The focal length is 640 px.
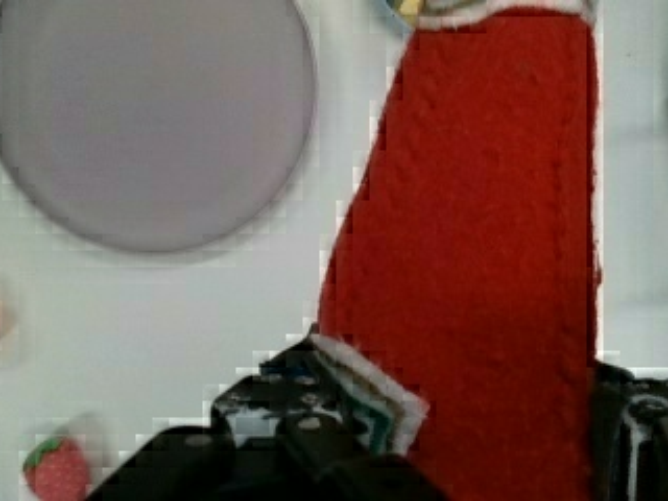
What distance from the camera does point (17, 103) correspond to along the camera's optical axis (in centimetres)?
47.2

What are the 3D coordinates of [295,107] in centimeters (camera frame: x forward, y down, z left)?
(49.0, -10.9, 3.0)

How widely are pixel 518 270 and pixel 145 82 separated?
0.399 m

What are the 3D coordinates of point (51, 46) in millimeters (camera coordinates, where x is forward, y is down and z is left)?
(473, -152, 212)

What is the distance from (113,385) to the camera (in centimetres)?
48.1

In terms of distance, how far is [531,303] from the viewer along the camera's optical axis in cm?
14.9

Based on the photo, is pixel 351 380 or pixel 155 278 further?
pixel 155 278

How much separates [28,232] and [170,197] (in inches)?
4.30

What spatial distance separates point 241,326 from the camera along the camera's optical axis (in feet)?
1.604

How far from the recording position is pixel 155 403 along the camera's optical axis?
0.486 m

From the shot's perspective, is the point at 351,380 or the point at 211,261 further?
the point at 211,261

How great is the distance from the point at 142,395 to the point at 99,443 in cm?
4.9

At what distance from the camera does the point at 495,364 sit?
14.5 cm

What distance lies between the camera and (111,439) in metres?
0.483

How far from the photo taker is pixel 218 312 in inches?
19.19

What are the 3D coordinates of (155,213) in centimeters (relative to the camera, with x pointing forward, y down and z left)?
(48.2, -2.8, 13.5)

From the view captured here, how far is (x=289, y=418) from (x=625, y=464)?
6.7 cm

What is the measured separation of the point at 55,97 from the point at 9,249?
12.0 cm

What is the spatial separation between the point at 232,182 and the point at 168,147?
0.055 meters

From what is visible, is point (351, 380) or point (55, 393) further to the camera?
point (55, 393)

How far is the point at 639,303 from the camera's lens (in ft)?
1.638
